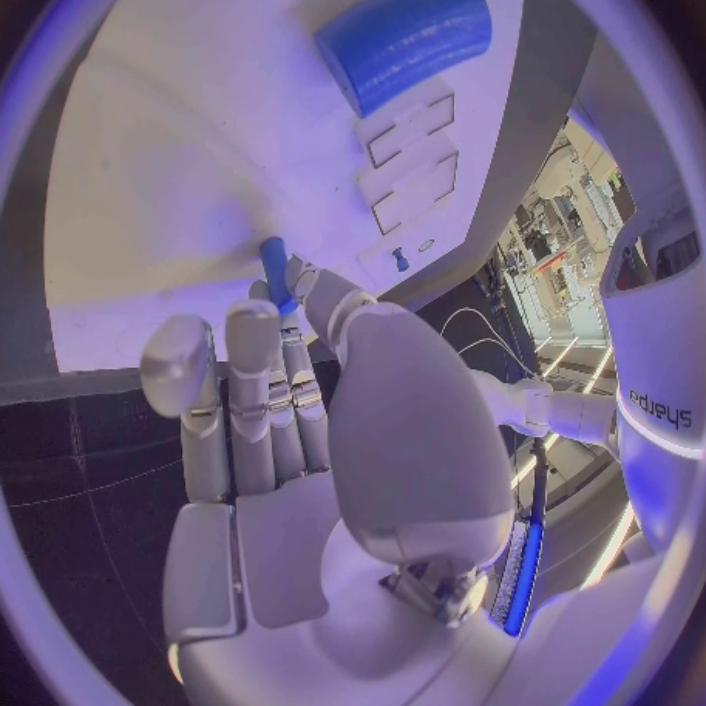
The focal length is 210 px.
- Which of these two is further from the camera: pixel <363, 260>, pixel <451, 176>?
- Pixel <363, 260>
- Is it the case that pixel <448, 281> is closer to the camera than pixel <268, 193>?
- No
- Please compare the small blue peg at <274, 269> and pixel <298, 139> and say which is nearer to the camera.
- Pixel <298, 139>
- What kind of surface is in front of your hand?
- It is a smooth, white tabletop-like surface.
- What's the z-distance of pixel <281, 136> from the camera?
- 74 millimetres
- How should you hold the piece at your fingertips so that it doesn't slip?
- Pinch it gently between thumb and fingers.
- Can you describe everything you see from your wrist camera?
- My pale grey robotic hand is in the foreground, with a small blue cylindrical piece at its fingertips. Beyond it is a white surface with a large curved blue object, some rectangular outlines and a tiny blue piece near the edge. Off to the right are another robot's white body with lettering on it and a brightly lit room with strip lights.
